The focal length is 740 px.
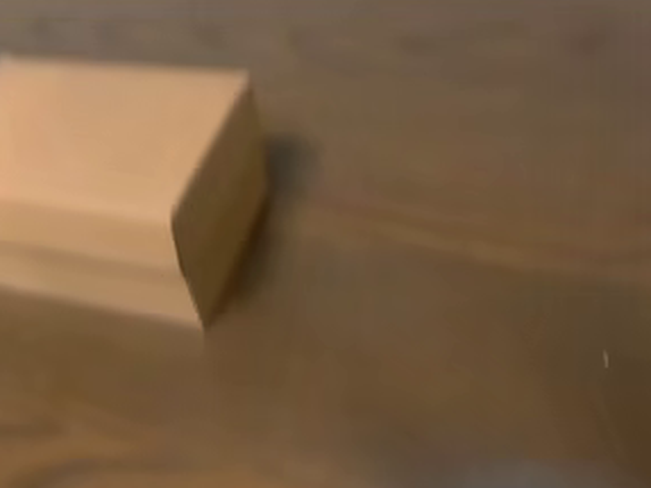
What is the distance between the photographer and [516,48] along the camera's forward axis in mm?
649

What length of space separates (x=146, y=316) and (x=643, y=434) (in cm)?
29.4

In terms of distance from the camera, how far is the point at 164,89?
470 millimetres

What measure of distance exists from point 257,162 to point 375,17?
276 millimetres

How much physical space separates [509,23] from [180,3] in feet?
1.06

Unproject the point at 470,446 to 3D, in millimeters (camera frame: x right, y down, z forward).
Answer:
(75, 107, 396)

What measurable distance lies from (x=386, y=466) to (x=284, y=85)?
1.193 ft

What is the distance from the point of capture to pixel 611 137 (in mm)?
561

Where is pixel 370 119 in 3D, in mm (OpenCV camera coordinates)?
(34, -98, 599)

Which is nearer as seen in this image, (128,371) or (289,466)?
(289,466)

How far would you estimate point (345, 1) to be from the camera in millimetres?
731

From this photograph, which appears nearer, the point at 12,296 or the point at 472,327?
the point at 472,327

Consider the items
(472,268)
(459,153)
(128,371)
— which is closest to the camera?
(128,371)

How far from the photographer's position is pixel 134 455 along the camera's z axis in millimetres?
401

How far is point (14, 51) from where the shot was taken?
2.384 ft

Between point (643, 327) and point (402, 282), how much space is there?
0.14 meters

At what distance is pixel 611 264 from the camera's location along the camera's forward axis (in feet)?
1.57

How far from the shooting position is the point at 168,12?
74.8cm

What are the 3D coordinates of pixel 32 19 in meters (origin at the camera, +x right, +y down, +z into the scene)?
(-0.315, -0.242, 0.769)

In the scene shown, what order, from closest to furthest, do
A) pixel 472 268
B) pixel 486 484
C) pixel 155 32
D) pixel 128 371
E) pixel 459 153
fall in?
pixel 486 484 → pixel 128 371 → pixel 472 268 → pixel 459 153 → pixel 155 32

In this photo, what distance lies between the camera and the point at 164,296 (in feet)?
1.47

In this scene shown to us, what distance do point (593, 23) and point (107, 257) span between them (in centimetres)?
46.5

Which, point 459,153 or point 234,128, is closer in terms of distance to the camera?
point 234,128
